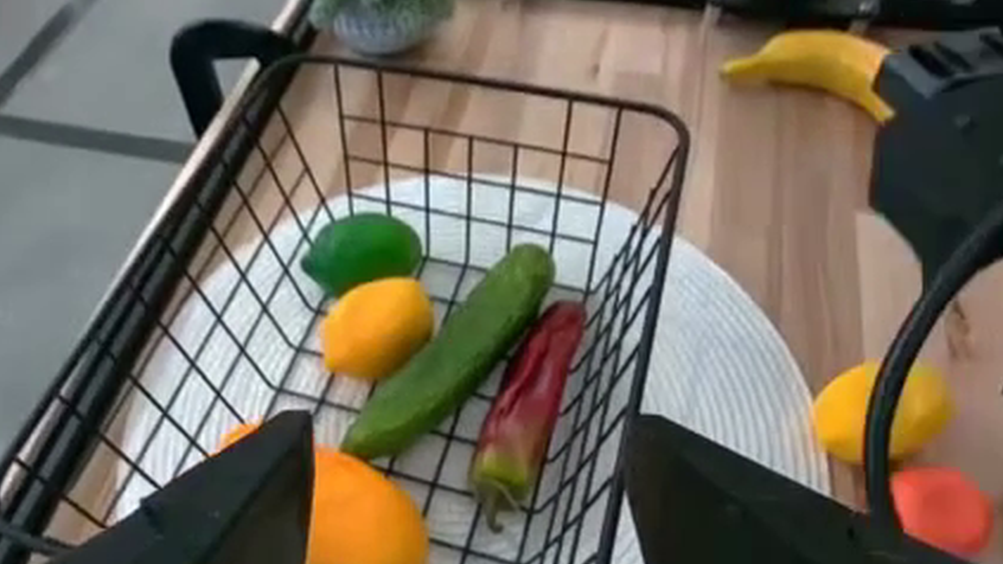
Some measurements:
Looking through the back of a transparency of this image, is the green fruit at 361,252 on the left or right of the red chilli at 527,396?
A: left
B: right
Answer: B
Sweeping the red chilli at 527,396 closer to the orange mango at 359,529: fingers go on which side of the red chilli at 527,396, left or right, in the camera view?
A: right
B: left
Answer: A
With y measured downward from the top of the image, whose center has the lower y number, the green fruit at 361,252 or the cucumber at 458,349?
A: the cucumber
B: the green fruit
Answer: B
